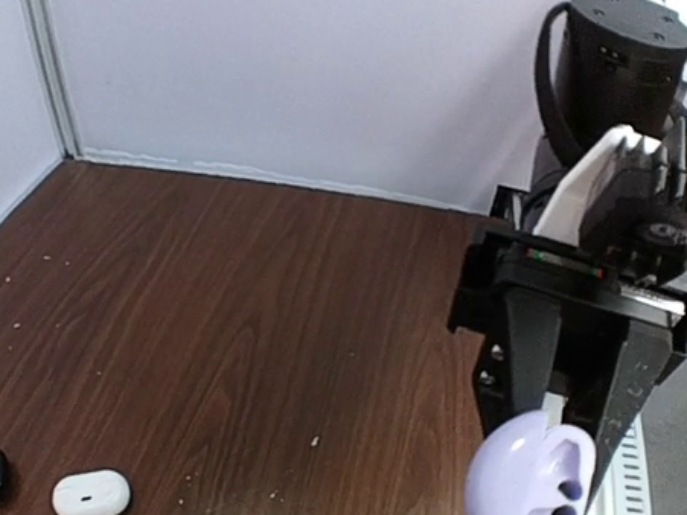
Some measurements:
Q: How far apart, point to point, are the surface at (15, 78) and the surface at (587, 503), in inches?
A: 33 inches
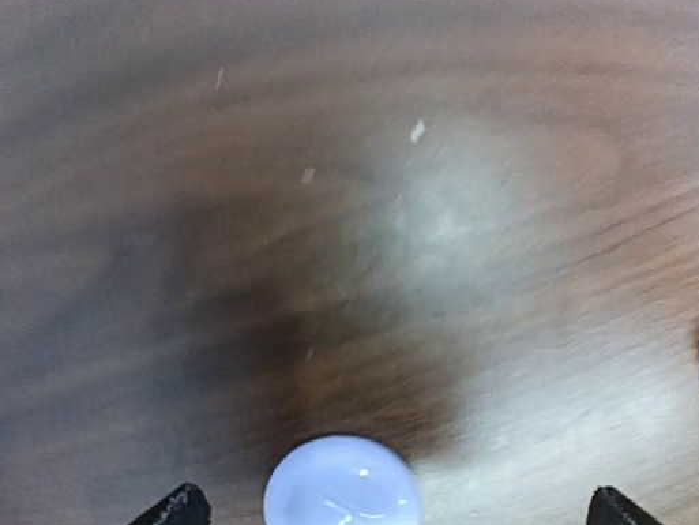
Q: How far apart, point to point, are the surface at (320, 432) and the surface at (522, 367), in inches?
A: 3 inches
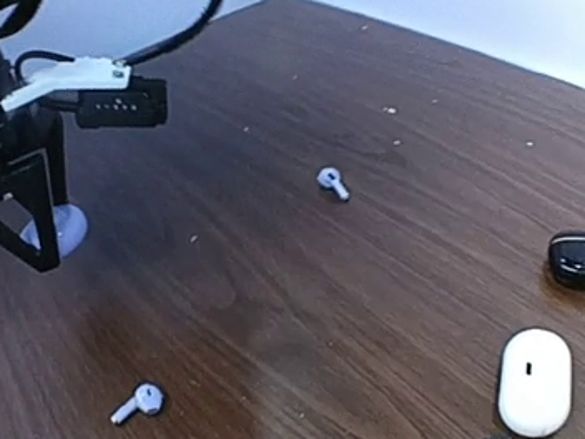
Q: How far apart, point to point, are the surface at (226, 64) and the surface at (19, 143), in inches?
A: 16 inches
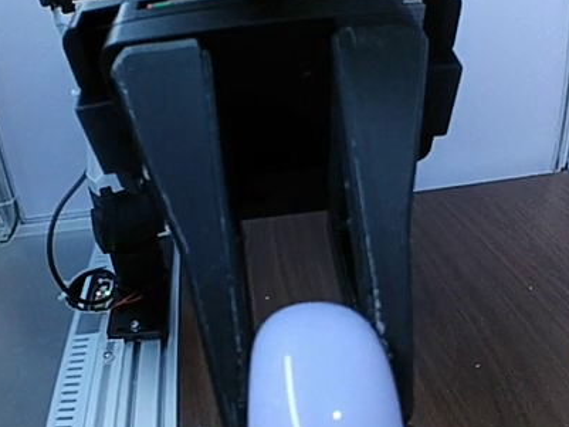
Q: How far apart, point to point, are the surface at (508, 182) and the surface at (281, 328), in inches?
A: 32 inches
